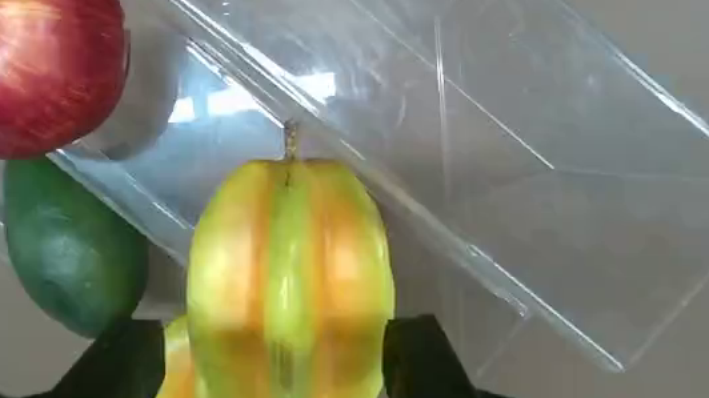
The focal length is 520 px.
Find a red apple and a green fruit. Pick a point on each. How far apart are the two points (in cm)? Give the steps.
Red apple: at (3, 39), depth: about 14.3 cm
Green fruit: at (80, 262), depth: about 22.3 cm
Offset in the image plane: about 7.9 cm
Depth offset = 22.3 - 14.3 = 8.0 cm
Distance = sqrt(offset in the image plane^2 + depth offset^2) = sqrt(7.9^2 + 8.0^2) = 11.2 cm
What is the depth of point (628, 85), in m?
0.301
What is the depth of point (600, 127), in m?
0.302
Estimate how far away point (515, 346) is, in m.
0.310
